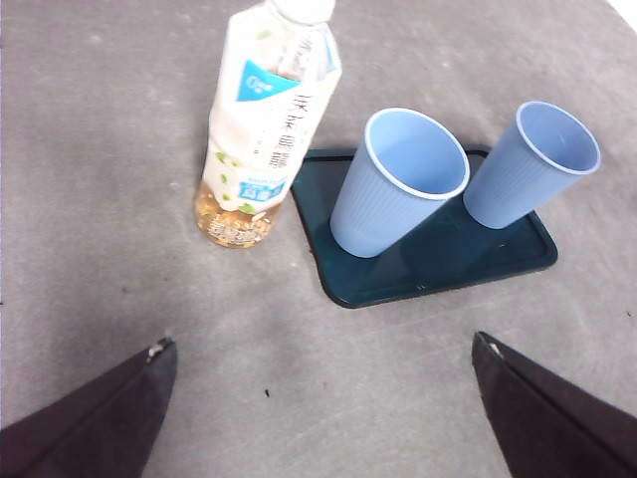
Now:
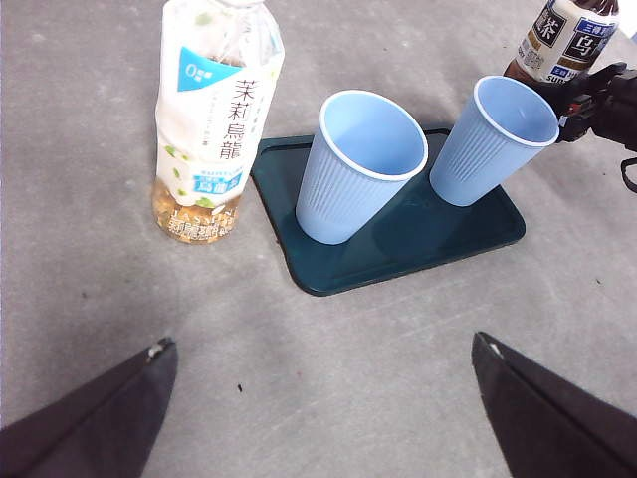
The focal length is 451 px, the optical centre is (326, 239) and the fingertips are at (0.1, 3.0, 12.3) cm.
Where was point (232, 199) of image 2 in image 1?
[272, 207]
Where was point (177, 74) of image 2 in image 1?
[237, 85]
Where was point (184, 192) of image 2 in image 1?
[229, 197]
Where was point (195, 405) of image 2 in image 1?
[223, 407]
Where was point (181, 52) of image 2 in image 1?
[246, 64]
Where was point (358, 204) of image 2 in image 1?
[395, 220]
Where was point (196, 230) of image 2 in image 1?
[234, 234]
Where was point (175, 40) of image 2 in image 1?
[238, 52]
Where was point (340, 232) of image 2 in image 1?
[373, 246]
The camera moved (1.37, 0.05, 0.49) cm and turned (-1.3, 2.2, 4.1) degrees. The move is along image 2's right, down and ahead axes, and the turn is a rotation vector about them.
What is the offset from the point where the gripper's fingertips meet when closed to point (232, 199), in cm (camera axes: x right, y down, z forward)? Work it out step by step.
Match in image 1: (272, 207)
Lens distortion: small
Without the rotation = (272, 207) rotated by (1.3, -2.2, -4.1) degrees = (252, 201)
Disparity in x = 252 - 232 = 20 px
Pixels from centre = 252 - 326 = -74 px
Depth = (focal length × move right - pixels from centre × move ahead) / disparity = (451 × 1.37 - (-74) × 0.49) / 20 = (617.87 - (-36.26)) / 20 = 654.13 / 20 = 32.7 cm
Right of the camera = (x - centre x) × depth / focal length = (232 - 326) × 32.7 / 451 = -6.8 cm
Down from the camera = (y - centre y) × depth / focal length = (199 - 239) × 32.7 / 451 = -2.9 cm
Offset = (right, down, depth) - fingertips = (-6.8, -2.9, 32.7) - (0.1, 3.0, 12.3) = (-6.9, -5.9, 20.4) cm
Would the fingertips close on that exact spot? no
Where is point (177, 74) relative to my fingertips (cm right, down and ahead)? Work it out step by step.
Match in image 1: (237, 85)
Lens distortion: small
Without the rotation = (237, 85) rotated by (1.3, -2.2, -4.1) degrees = (207, 80)
Disparity in x = 207 - 177 = 30 px
Pixels from centre = 207 - 326 = -119 px
Depth = (focal length × move right - pixels from centre × move ahead) / disparity = (451 × 1.37 - (-119) × 0.49) / 30 = (617.87 - (-58.31)) / 30 = 676.18 / 30 = 22.5 cm
Right of the camera = (x - centre x) × depth / focal length = (177 - 326) × 22.5 / 451 = -7.4 cm
Down from the camera = (y - centre y) × depth / focal length = (74 - 239) × 22.5 / 451 = -8.2 cm
Offset = (right, down, depth) - fingertips = (-7.4, -8.2, 22.5) - (0.1, 3.0, 12.3) = (-7.5, -11.2, 10.2) cm
Would the fingertips close on that exact spot? no
